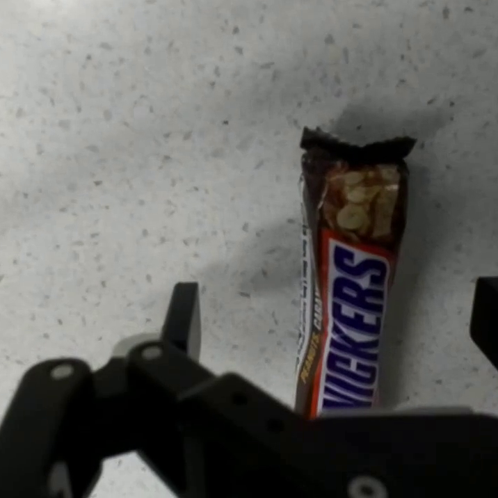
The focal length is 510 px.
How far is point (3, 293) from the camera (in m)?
0.184
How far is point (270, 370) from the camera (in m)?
0.197
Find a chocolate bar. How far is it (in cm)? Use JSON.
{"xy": [355, 177], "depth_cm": 14.7}
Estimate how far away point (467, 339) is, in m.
0.195
